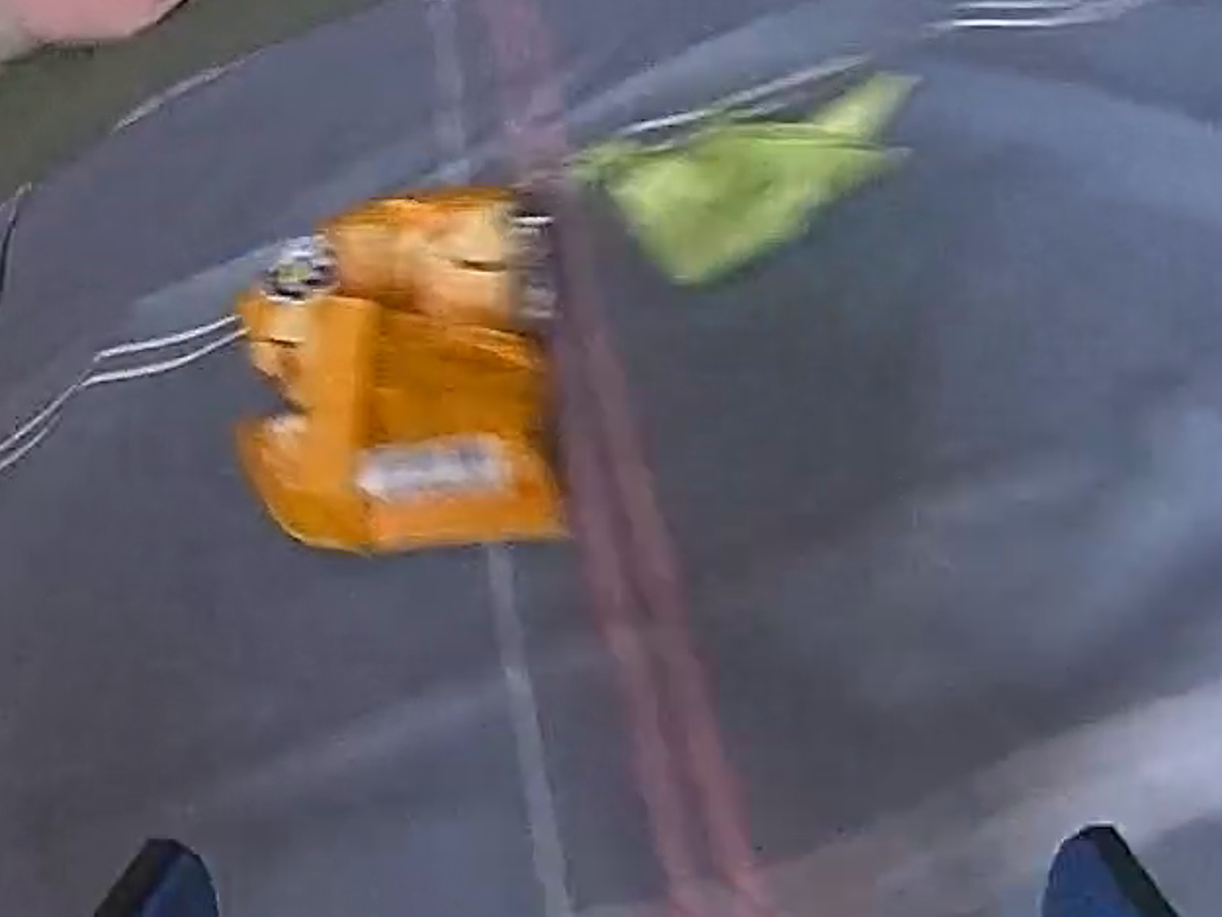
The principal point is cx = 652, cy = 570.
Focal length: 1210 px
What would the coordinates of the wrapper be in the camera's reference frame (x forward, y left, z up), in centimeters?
[36.5, -3.7, 11.0]

